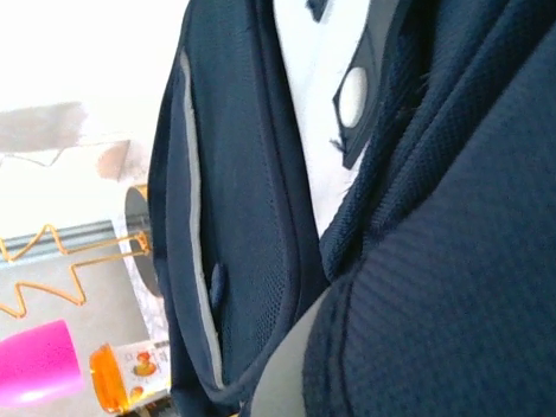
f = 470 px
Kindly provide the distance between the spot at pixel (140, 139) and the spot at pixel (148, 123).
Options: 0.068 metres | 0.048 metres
0.048 metres
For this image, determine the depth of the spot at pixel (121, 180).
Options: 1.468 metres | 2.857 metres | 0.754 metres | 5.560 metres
0.754 metres
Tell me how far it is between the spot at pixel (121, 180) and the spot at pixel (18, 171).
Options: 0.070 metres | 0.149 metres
0.149 metres
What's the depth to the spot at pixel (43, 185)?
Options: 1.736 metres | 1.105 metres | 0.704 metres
0.704 metres
